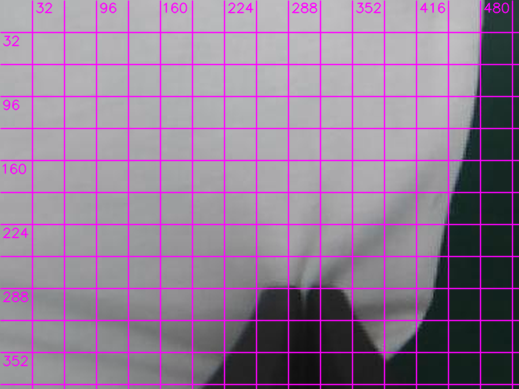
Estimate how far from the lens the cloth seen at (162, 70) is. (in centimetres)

13.4 cm

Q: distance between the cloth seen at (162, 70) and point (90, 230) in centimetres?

3.5 cm

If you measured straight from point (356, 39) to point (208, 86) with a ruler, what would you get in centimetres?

3.1 cm

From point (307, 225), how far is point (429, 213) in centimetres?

2.7 cm

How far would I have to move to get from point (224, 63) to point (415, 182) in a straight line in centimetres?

4.6 cm

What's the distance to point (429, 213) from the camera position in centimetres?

14.1 cm

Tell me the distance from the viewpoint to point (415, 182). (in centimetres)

13.7 cm

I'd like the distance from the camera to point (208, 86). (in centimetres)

13.4 cm

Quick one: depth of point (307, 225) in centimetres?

13.5 cm

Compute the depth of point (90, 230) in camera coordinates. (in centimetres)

13.5 cm

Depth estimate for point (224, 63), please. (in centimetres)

13.4 cm

